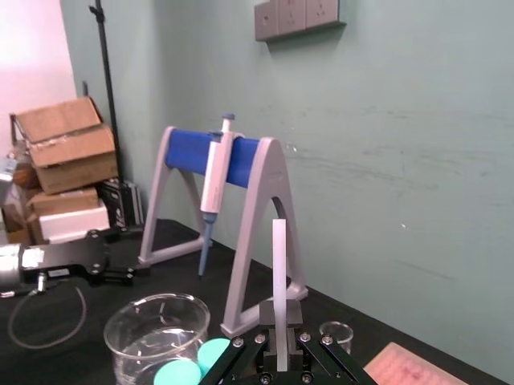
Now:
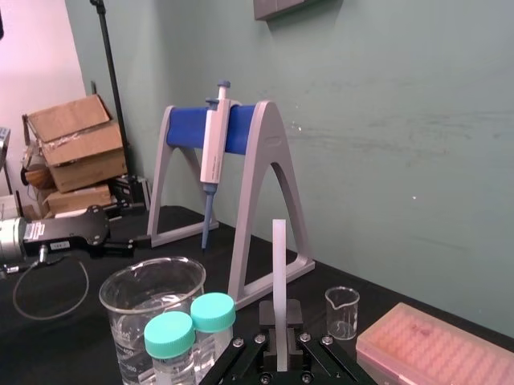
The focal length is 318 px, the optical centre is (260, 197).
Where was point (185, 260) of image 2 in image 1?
[189, 297]
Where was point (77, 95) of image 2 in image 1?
[67, 95]
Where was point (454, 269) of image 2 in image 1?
[438, 296]
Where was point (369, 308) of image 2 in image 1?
[360, 341]
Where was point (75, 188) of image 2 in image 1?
[62, 191]
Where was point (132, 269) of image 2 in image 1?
[135, 304]
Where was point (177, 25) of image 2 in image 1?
[175, 36]
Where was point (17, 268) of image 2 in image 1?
[12, 293]
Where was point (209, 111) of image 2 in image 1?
[212, 143]
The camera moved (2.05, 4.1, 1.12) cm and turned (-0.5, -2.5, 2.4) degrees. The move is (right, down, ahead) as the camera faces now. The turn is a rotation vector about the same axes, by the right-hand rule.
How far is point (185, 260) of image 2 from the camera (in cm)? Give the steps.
Same point in image 1: (189, 297)
Lens distortion: small
With the camera's turn undone = (189, 297) rotated by (0.5, 2.5, -2.4) degrees = (208, 296)
Disparity in y = 296 - 260 = 36 px
Pixels from centre = 296 - 197 = 99 px
Depth = (focal length * move down - pixels from centre * move ahead) / disparity = (318 * 4.1 - 99 * 1.12) / 36 = (1303.8 - 110.88) / 36 = 1192.92 / 36 = 33.1 cm
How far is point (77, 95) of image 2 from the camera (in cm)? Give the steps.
Same point in image 1: (67, 95)
Lens distortion: small
With the camera's turn undone = (67, 95) rotated by (0.5, 2.5, -2.4) degrees = (81, 102)
Disparity in y = 102 - 95 = 7 px, too small to triangulate
Depth by eye ≈ 227.1 cm
